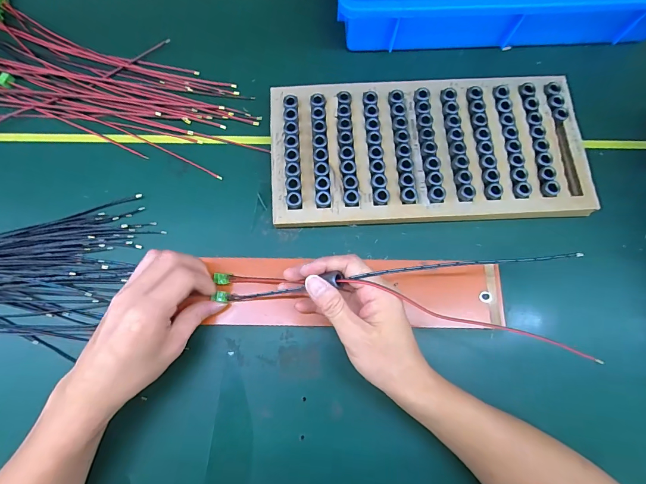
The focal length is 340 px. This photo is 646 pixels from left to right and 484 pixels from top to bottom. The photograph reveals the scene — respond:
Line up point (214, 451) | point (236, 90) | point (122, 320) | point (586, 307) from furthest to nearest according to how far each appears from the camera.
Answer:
point (236, 90), point (586, 307), point (214, 451), point (122, 320)

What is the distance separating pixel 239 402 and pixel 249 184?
239 millimetres

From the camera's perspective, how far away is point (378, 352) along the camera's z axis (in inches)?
11.07

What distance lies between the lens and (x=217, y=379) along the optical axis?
35.0 centimetres

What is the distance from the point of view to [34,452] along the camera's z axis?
0.888 ft

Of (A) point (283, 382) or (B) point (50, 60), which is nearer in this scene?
(A) point (283, 382)

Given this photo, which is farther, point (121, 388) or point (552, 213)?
point (552, 213)

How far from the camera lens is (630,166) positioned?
40.2cm

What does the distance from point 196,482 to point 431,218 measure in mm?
353

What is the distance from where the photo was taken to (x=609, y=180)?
1.307ft

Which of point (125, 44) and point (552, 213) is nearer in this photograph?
point (552, 213)

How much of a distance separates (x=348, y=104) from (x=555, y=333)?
33.9cm

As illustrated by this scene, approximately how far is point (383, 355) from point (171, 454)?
232 mm

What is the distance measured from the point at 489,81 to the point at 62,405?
0.537 metres

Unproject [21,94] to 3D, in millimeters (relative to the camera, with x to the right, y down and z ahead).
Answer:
(-373, -182, 425)

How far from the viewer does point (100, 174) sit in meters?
0.400

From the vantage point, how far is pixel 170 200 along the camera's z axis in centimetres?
40.0

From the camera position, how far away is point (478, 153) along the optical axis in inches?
15.17

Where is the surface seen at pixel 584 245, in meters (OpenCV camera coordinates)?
(0.297, 0.004, 0.390)

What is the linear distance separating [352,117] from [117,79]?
0.304m

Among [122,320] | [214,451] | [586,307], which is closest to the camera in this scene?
[122,320]

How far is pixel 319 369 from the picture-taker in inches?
13.98

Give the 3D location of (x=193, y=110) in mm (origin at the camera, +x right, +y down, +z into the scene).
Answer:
(-161, -164, 428)
